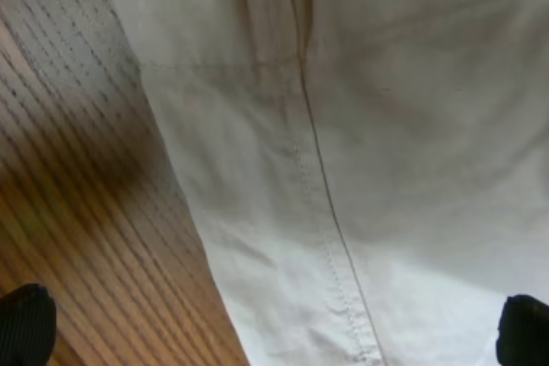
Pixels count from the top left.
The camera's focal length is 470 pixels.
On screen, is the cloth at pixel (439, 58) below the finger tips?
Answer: No
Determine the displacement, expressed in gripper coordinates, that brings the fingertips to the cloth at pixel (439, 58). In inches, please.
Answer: right: 1.9; up: 1.4; forward: 2.4
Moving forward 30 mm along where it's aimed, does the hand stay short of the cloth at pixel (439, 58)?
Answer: Yes
